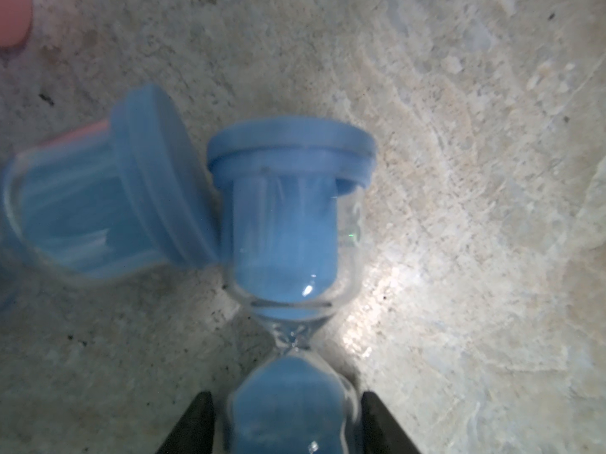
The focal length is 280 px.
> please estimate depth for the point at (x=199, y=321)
0.093 meters
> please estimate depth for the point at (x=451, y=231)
0.105 meters
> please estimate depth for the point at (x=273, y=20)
0.098 meters
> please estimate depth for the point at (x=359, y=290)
0.098 meters
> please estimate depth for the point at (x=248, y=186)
0.070 meters
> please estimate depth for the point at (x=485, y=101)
0.107 meters
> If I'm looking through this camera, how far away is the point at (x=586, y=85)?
0.114 meters
